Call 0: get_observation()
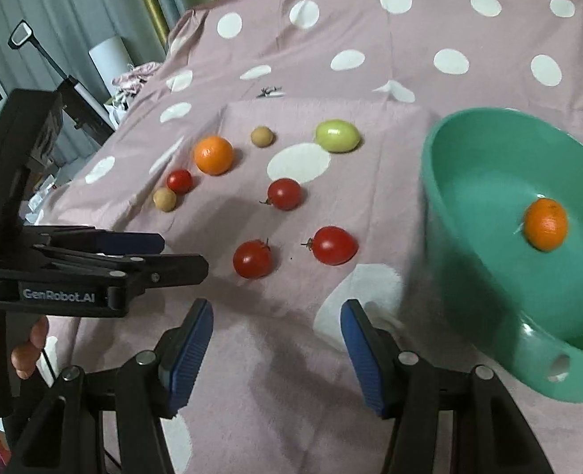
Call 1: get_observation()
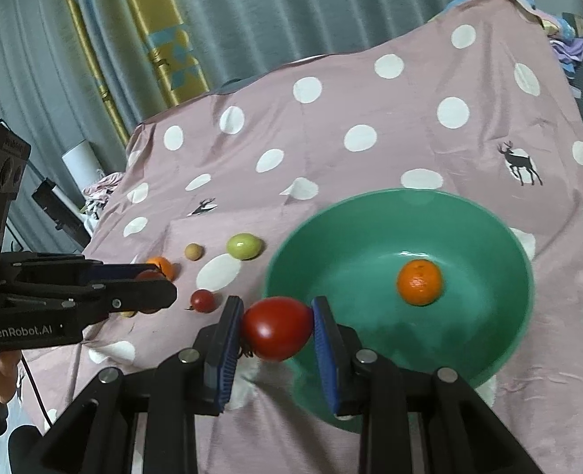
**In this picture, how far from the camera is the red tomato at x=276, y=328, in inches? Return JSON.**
{"answer_in": 4.0}

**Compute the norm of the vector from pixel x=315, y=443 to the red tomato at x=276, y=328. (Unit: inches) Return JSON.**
{"answer_in": 5.0}

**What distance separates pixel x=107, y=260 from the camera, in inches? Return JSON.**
{"answer_in": 19.0}

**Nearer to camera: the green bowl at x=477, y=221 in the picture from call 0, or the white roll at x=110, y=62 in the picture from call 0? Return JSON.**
{"answer": "green bowl"}

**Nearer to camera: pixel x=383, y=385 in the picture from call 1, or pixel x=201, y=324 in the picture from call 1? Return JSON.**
{"answer": "pixel x=383, y=385 in the picture from call 1"}

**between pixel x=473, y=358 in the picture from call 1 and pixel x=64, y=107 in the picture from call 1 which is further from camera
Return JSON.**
{"answer": "pixel x=64, y=107 in the picture from call 1"}

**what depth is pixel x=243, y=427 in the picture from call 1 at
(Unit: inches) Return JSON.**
{"answer_in": 6.5}

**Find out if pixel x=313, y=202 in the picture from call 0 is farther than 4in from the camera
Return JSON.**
{"answer": true}

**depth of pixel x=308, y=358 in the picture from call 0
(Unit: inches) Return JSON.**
{"answer_in": 5.1}

